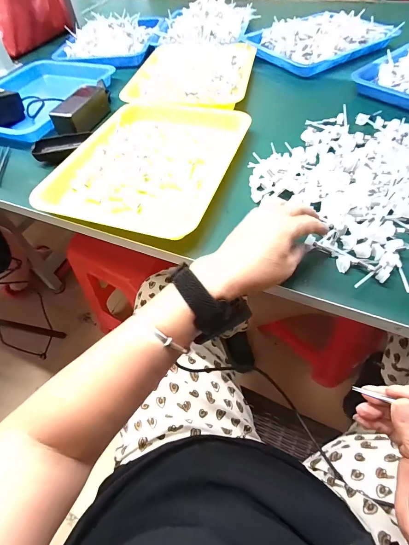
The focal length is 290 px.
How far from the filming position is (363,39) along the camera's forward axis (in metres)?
0.70

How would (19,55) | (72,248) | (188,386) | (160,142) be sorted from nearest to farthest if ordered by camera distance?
(188,386), (160,142), (72,248), (19,55)

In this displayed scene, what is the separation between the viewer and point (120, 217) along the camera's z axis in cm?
43.1

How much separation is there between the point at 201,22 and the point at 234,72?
327mm

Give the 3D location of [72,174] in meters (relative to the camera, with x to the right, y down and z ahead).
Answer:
(-0.214, -0.159, 0.473)

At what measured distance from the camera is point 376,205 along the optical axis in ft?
1.25

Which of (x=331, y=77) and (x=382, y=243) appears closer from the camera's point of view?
(x=382, y=243)

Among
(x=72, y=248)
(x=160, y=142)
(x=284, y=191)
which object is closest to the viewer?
(x=284, y=191)

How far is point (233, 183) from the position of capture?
1.457 feet

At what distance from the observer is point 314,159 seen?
1.477ft

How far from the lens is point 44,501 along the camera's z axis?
0.21m

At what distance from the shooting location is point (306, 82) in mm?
620

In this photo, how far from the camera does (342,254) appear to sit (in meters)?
0.35

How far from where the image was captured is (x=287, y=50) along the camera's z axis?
0.71 metres

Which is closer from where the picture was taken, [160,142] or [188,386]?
[188,386]

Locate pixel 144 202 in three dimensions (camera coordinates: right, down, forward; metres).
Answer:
(-0.092, -0.106, 0.445)

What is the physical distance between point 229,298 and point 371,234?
217mm

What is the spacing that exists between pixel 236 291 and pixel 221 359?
12.56 inches

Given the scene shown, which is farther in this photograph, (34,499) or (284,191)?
(284,191)

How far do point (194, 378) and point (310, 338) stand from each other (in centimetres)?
61.0

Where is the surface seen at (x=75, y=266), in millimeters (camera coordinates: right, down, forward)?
(-359, -17, 812)

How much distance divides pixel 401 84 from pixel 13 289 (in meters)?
1.42

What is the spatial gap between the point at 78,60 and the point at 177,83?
1.278 feet
